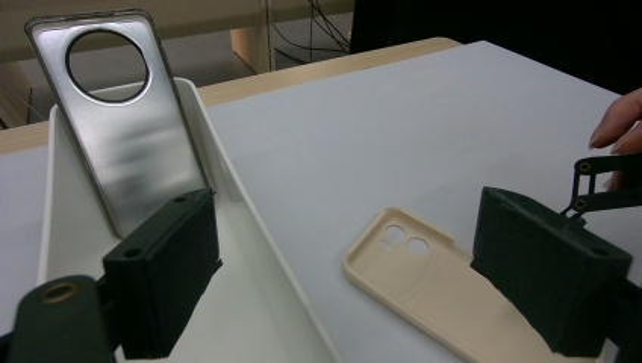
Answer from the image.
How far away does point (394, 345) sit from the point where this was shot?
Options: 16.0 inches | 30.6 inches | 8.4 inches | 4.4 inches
8.4 inches
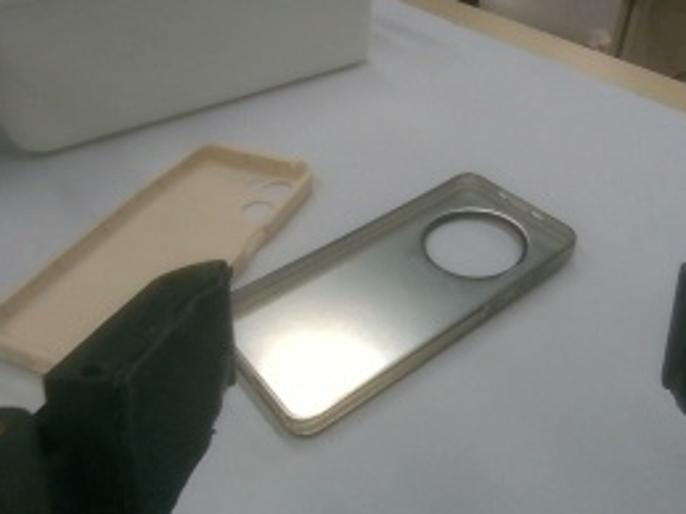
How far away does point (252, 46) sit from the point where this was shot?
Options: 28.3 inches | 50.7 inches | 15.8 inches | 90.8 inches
15.8 inches
